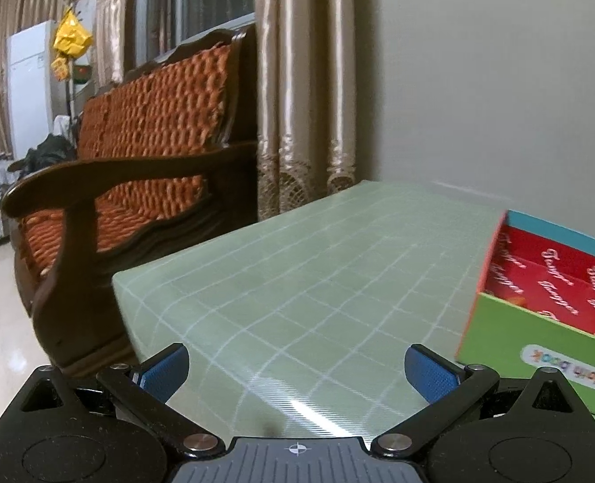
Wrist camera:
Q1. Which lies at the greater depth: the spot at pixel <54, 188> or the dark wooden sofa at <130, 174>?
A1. The dark wooden sofa at <130, 174>.

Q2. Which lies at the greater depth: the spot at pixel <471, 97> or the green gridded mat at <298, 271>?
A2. The spot at pixel <471, 97>.

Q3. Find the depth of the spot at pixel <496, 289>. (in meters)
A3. 0.293 meters.

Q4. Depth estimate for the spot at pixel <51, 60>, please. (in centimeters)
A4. 168.7 centimeters.

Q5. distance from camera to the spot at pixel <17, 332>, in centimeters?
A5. 89.0 centimeters.

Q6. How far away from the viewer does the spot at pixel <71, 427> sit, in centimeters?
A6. 5.2 centimeters.

